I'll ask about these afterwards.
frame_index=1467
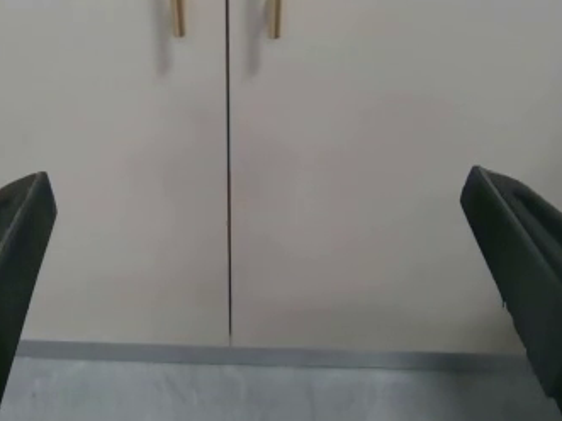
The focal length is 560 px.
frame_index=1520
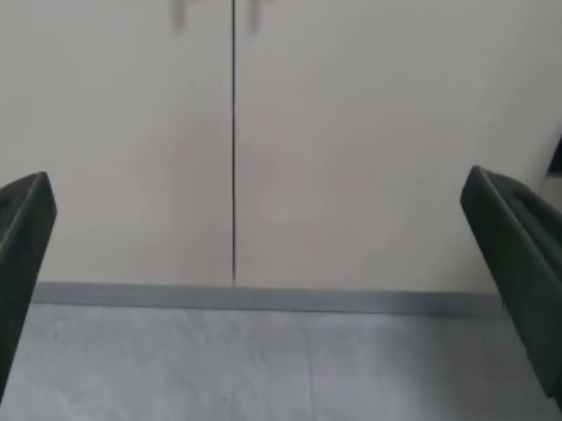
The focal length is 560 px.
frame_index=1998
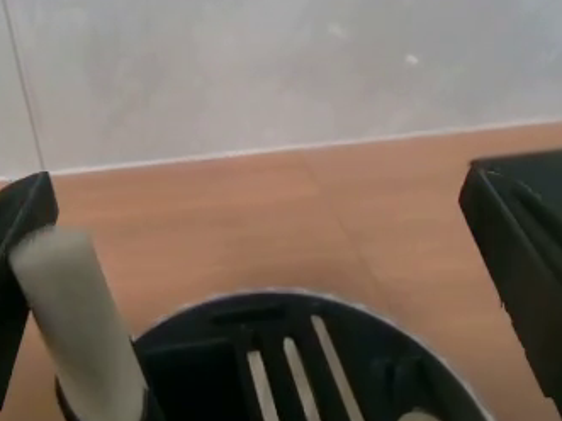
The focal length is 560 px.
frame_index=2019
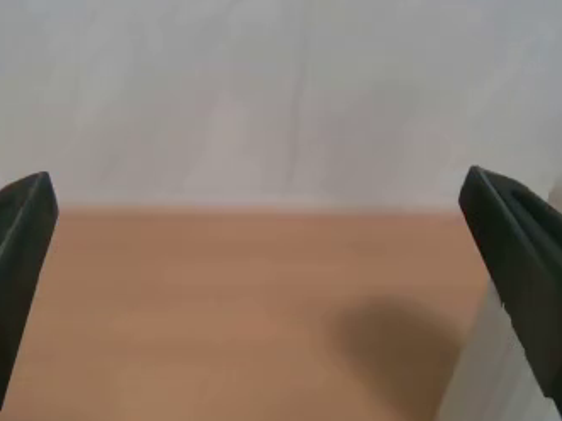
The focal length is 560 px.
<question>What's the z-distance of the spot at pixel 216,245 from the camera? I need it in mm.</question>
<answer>777 mm</answer>
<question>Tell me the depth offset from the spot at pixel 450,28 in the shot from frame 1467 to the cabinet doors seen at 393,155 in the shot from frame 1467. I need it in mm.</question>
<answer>85 mm</answer>
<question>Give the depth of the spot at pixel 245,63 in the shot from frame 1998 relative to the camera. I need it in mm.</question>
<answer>675 mm</answer>
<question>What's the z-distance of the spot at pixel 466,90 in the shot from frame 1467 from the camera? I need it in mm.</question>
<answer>560 mm</answer>
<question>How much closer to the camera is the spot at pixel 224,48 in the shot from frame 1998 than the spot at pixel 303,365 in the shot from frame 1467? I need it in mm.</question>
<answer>243 mm</answer>
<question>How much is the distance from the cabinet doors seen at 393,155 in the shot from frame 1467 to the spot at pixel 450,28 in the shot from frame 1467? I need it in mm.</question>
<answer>142 mm</answer>
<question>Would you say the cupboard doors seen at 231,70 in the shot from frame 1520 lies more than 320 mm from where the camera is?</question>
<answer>yep</answer>
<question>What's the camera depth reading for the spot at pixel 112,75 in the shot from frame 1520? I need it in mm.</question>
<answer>658 mm</answer>
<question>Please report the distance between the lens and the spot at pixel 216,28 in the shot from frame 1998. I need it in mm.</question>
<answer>635 mm</answer>
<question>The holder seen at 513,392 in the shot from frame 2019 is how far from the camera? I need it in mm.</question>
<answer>460 mm</answer>
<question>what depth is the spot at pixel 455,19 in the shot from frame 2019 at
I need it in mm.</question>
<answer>869 mm</answer>
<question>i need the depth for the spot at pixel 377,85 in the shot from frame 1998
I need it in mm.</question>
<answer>758 mm</answer>
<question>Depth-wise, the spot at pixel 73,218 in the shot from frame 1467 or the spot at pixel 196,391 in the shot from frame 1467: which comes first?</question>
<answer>the spot at pixel 73,218 in the shot from frame 1467</answer>
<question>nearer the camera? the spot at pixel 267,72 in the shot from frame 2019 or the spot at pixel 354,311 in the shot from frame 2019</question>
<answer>the spot at pixel 354,311 in the shot from frame 2019</answer>
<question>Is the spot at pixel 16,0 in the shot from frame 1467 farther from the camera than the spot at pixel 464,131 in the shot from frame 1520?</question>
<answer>nope</answer>
